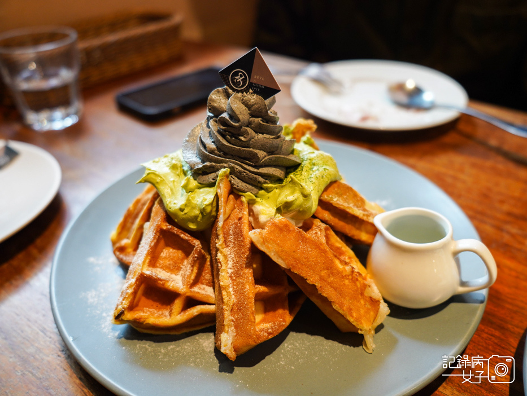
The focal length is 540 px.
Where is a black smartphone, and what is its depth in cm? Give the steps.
Location: (170, 95)
Edges: (120, 109), (221, 80)
Size in the image = sqrt((221 - 120)^2 + (109 - 80)^2) = 105 px
True size: about 11.0 cm
Depth = focal length * true size / size in the image = 540 * 11.0 / 105 = 56.6 cm
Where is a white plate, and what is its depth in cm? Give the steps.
Location: (375, 97)
Edges: (291, 92), (467, 99)
Size in the image = sqrt((467 - 291)^2 + (99 - 92)^2) = 176 px
True size: about 17.8 cm
Depth = focal length * true size / size in the image = 540 * 17.8 / 176 = 54.6 cm
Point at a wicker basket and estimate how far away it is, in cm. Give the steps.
Location: (126, 44)
Edges: (81, 57), (179, 30)
Size in the image = sqrt((179 - 81)^2 + (57 - 30)^2) = 102 px
True size: about 12.0 cm
Depth = focal length * true size / size in the image = 540 * 12.0 / 102 = 63.5 cm
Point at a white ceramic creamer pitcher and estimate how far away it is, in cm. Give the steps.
Location: (422, 258)
Edges: (373, 242), (493, 282)
Size in the image = sqrt((493 - 373)^2 + (282 - 242)^2) = 126 px
True size: about 7.3 cm
Depth = focal length * true size / size in the image = 540 * 7.3 / 126 = 31.3 cm
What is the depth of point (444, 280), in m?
0.307
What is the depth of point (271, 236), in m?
0.295
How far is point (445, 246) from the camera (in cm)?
30.8
